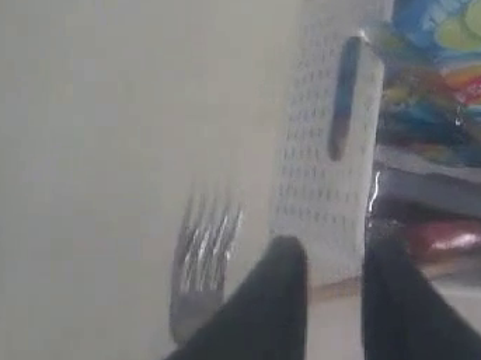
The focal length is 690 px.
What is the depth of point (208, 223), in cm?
32.2
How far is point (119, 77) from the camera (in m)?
0.307
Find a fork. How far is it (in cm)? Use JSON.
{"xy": [212, 217], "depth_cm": 32.3}
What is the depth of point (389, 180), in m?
0.302
